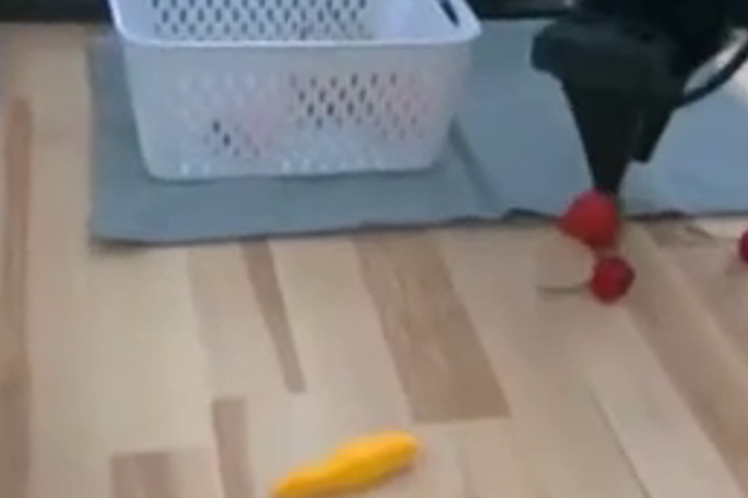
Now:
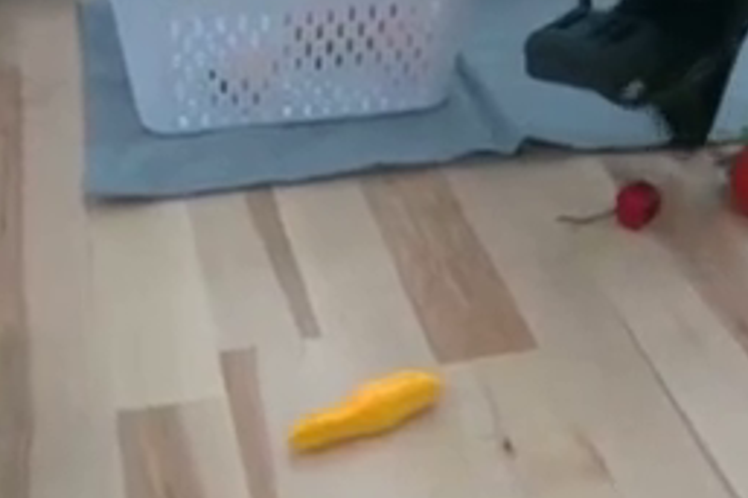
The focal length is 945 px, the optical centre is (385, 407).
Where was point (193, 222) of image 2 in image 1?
[191, 270]
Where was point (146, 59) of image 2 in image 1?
[156, 112]
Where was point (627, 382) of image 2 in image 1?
[592, 452]
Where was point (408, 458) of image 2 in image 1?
out of view
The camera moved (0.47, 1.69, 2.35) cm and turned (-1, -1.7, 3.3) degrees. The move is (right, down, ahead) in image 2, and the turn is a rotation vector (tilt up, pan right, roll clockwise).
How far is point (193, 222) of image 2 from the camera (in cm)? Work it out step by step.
Match in image 1: (191, 270)
Lens distortion: small
With the camera's turn undone = (191, 270) rotated by (1, 1.7, -3.3) degrees = (212, 265)
Parallax in y = 265 - 222 = 43 px
Pixels from centre = 265 - 407 = -142 px
Depth = (focal length * move down - pixels from centre * move ahead) / parallax = (945 * 1.69 - (-142) * 2.35) / 43 = (1597.05 - (-333.7)) / 43 = 1930.75 / 43 = 44.9 cm
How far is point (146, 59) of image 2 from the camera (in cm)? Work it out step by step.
Match in image 1: (156, 112)
Lens distortion: small
With the camera's turn undone = (156, 112) rotated by (1, 1.7, -3.3) degrees = (167, 109)
Parallax in y = 109 - 59 = 50 px
Pixels from centre = 109 - 407 = -298 px
Depth = (focal length * move down - pixels from centre * move ahead) / parallax = (945 * 1.69 - (-298) * 2.35) / 50 = (1597.05 - (-700.3)) / 50 = 2297.35 / 50 = 45.9 cm
